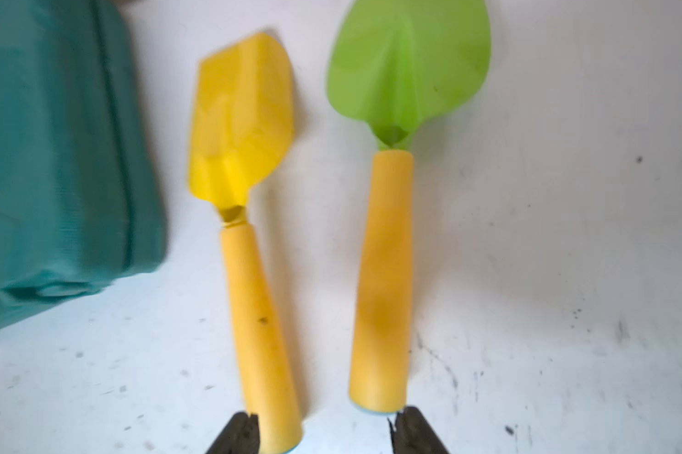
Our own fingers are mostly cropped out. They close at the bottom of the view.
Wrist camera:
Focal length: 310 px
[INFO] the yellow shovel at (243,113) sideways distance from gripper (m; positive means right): -0.038
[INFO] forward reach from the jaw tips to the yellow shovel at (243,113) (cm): 10.0
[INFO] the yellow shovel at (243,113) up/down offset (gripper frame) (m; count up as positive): 0.078
